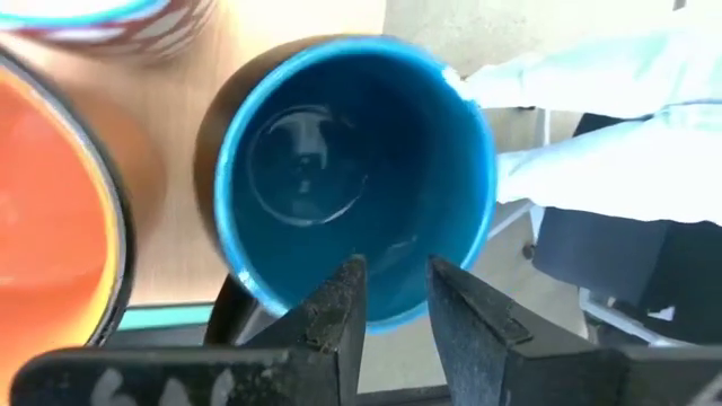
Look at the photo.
The distance from the camera to the surface at (165,70) is 17.3 centimeters.
Along the camera's viewing axis, the orange mug at pixel (51,214) is 16.2 centimeters out.
Of the surface at (165,121) and the surface at (466,70), the one nearer the lens is the surface at (165,121).
Of the two, the surface at (612,153) and the surface at (44,98), the farther is the surface at (612,153).
The camera is separated from the surface at (87,358) by 3.5 centimeters.
The distance between the camera and the surface at (98,164) comes out to 8.7 centimeters.
The actual distance between the surface at (165,121) and the orange mug at pixel (51,214) is close to 6.4 centimeters.
Between the surface at (44,98) and the surface at (165,70), the distance is 9.9 centimeters.
